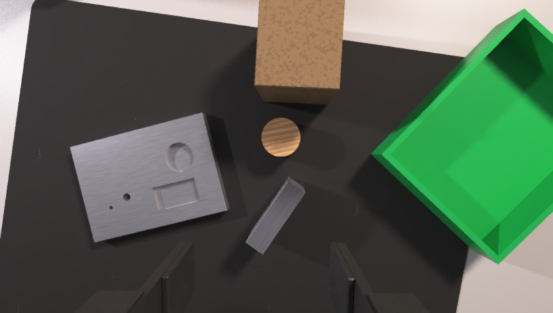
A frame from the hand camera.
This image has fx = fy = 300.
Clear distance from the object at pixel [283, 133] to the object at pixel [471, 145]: 8 centimetres
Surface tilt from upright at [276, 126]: 90°
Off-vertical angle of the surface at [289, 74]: 90°
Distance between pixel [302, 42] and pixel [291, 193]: 13 centimetres
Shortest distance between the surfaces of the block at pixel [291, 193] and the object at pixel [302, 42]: 8 centimetres
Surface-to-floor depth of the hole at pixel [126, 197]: 1 centimetre
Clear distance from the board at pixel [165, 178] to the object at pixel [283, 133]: 6 centimetres
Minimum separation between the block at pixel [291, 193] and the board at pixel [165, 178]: 3 centimetres
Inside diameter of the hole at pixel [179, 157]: 3 centimetres
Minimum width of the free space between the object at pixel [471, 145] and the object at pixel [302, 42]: 7 centimetres
